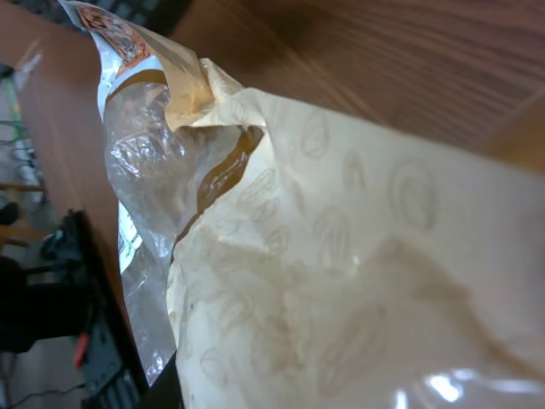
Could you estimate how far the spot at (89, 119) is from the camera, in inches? Approx. 22.9 in
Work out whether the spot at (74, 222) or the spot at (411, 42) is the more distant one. The spot at (74, 222)
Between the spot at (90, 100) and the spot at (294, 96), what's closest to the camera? The spot at (294, 96)
